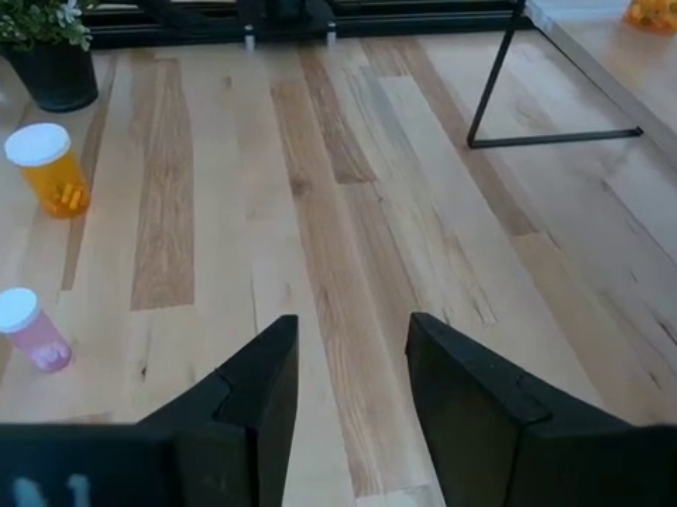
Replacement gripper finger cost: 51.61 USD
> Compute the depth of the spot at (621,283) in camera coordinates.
~374 millimetres
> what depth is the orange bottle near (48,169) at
~330 millimetres
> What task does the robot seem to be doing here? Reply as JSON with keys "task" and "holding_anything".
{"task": "probably picking up or sorting small bottles on a table", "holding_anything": false}
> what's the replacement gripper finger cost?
51.61 USD
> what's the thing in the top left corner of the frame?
A green plant in a dark pot
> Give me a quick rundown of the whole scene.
An open black gripper is over a light wood-plank tabletop that's mostly clear in the middle. Two small bottles with pale caps, one orange and one pinkish-purple, are on the left below a potted plant. There's a thin black metal frame at the upper right, next to a raised wooden surface with part of an orange object on it, and black hardware along the back edge.
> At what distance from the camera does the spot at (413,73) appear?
~566 millimetres
